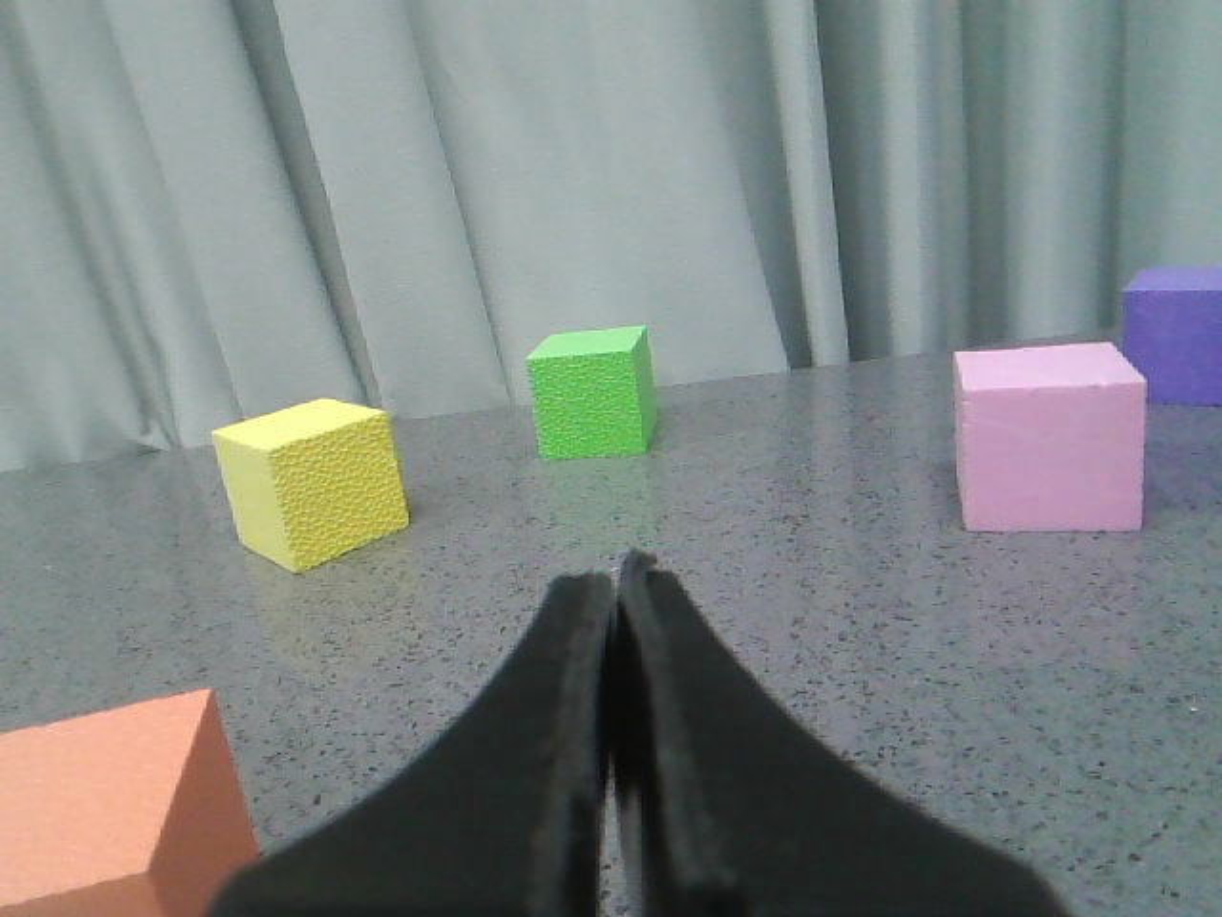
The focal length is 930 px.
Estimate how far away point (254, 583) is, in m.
0.419
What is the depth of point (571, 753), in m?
0.076
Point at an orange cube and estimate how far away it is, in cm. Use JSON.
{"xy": [125, 822], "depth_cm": 17.3}
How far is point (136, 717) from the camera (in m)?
0.208
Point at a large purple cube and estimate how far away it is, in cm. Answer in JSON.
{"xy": [1173, 304], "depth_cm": 47.0}
